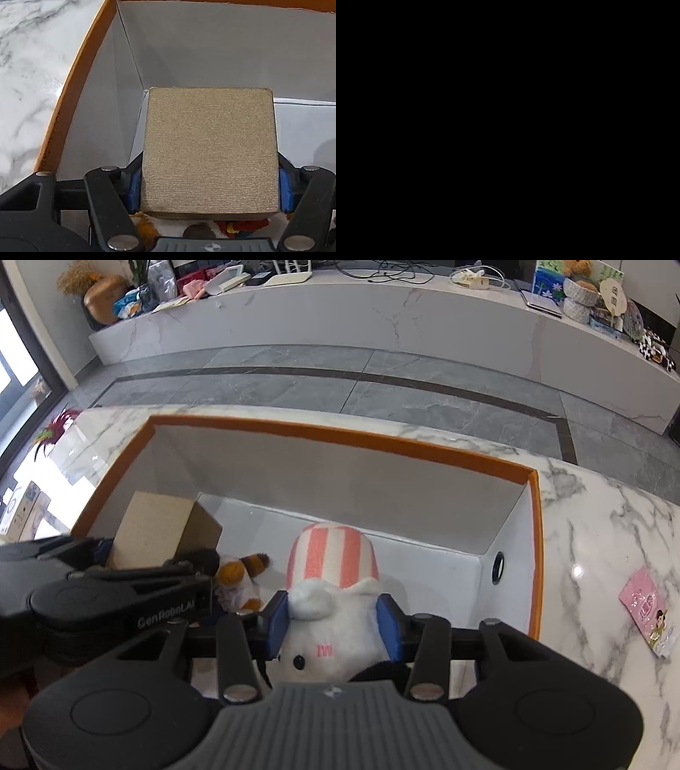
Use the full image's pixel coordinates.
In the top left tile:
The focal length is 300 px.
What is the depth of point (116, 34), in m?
0.185
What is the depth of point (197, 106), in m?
0.133
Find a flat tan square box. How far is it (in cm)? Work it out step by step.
Location: (210, 149)
Edges: (142, 155), (278, 156)
Span in the image = sqrt((278 - 142)^2 + (156 - 155)^2) = 136 px
True span ≈ 5.7 cm
Distance from the camera = focal length * true span / span in the image = 300 * 5.7 / 136 = 12.6 cm
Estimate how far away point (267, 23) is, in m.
0.184
